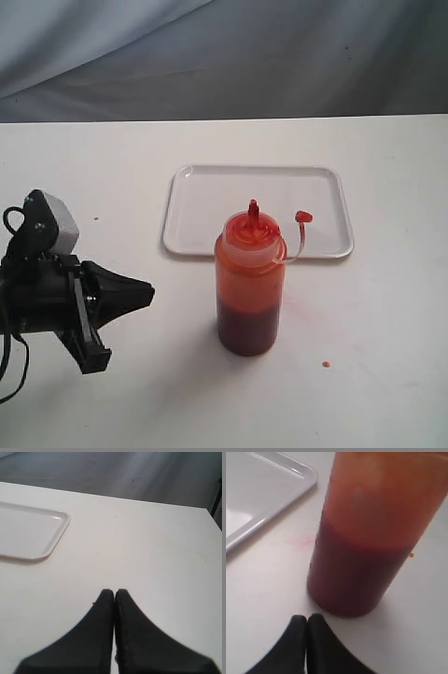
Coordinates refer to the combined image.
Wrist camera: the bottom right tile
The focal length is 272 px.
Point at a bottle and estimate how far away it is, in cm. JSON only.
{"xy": [379, 524], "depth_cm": 14.9}
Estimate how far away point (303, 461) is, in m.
0.391
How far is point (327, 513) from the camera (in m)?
0.173
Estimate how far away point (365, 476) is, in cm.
13.5
